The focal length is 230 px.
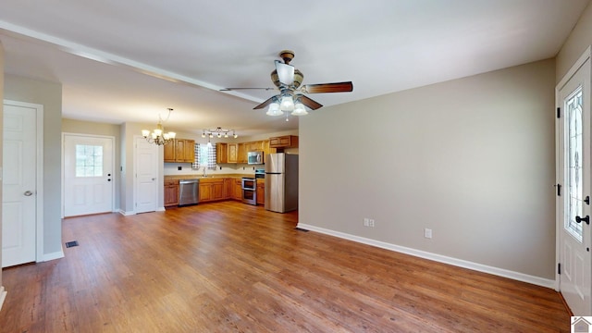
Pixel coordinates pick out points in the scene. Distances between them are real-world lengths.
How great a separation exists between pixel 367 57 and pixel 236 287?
2.81m

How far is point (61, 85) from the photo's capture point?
3270 millimetres

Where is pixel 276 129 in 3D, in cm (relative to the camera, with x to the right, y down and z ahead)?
(-60, -113, 706)

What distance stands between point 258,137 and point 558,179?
718 centimetres

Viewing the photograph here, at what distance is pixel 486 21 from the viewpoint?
6.14ft

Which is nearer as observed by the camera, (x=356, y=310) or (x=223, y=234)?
(x=356, y=310)

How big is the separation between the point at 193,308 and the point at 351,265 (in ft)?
6.26

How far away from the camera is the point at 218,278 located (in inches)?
105

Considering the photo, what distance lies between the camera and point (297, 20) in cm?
186

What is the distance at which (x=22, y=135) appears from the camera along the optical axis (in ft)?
9.87

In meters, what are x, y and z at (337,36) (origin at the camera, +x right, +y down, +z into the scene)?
(0.37, -1.16, 2.08)

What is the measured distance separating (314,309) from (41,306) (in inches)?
98.9

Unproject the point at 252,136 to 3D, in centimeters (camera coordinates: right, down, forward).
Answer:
(-159, -109, 848)

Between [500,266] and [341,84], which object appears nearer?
[341,84]

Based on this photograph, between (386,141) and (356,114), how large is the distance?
71cm

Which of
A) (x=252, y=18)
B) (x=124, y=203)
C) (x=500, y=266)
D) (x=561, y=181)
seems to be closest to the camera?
(x=252, y=18)

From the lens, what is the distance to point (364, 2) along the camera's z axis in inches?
65.2

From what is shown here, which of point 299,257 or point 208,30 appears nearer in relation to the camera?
point 208,30

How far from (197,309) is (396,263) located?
2457mm

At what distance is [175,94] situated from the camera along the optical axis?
3668 millimetres

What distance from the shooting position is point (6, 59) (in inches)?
99.3

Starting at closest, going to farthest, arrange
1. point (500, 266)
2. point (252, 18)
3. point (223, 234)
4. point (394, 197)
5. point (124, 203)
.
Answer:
point (252, 18), point (500, 266), point (394, 197), point (223, 234), point (124, 203)

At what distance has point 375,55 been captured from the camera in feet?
8.02
